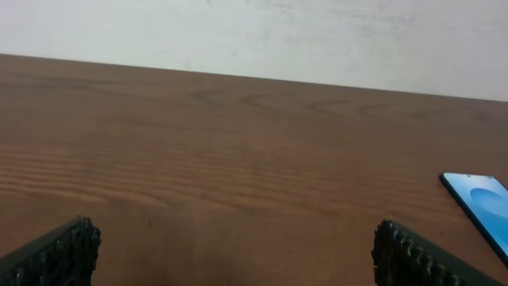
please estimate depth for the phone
33.6 centimeters

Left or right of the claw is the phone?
right

